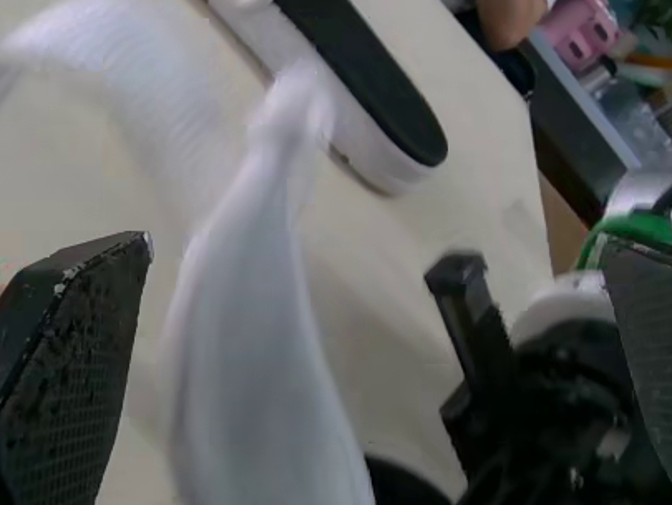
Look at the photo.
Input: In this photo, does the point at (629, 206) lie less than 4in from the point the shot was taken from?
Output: Nope
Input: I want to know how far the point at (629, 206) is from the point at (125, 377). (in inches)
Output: 6.1in
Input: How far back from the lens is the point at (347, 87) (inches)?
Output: 11.3in
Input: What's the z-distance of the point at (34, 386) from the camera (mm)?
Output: 64mm
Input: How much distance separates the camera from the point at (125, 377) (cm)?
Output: 9.2cm
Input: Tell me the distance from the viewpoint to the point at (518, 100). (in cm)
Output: 64.0cm
